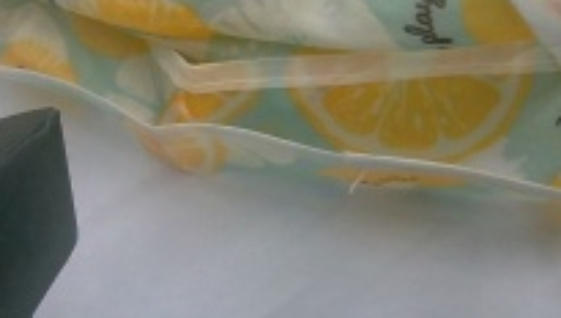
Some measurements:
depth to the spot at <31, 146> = 9 cm
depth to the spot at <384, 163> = 13 cm
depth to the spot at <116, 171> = 15 cm
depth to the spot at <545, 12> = 9 cm
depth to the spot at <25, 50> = 17 cm
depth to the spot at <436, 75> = 13 cm
